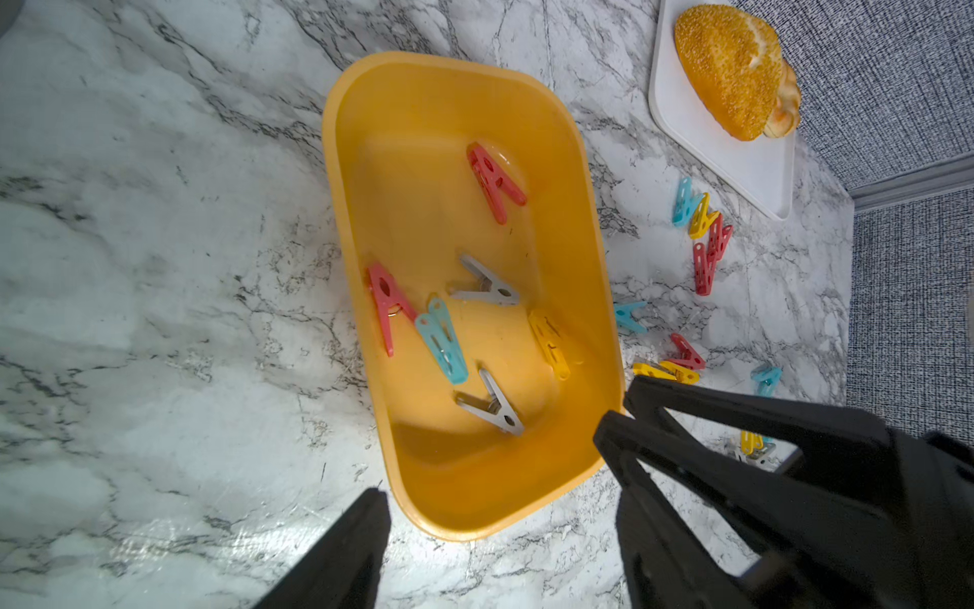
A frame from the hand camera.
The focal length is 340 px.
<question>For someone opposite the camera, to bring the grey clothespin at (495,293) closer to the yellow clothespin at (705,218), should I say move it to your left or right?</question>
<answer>Left</answer>
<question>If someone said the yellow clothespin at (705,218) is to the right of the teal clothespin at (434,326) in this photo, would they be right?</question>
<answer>Yes</answer>
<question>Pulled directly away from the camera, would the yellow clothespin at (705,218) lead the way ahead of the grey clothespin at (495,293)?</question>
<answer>Yes</answer>
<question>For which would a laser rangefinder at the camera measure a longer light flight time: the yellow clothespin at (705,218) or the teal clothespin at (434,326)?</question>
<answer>The yellow clothespin</answer>
